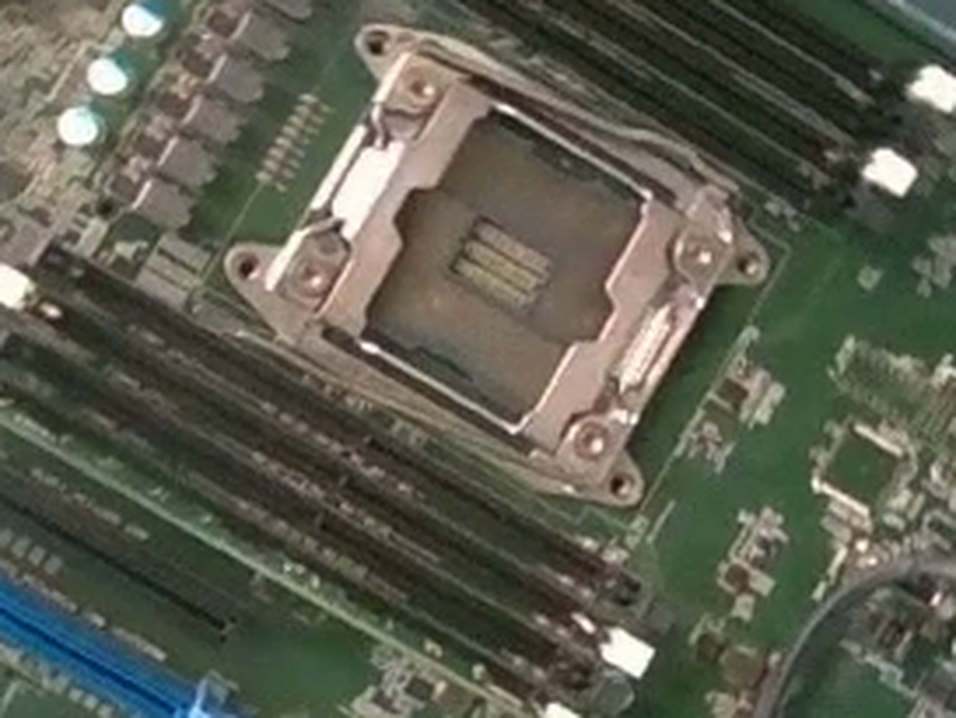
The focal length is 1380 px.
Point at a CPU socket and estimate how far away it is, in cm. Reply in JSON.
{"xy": [506, 260], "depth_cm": 30.3}
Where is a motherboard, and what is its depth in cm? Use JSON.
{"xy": [372, 288], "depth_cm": 29.4}
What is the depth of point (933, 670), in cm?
30.7
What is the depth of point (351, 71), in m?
0.30
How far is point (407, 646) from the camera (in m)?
0.30
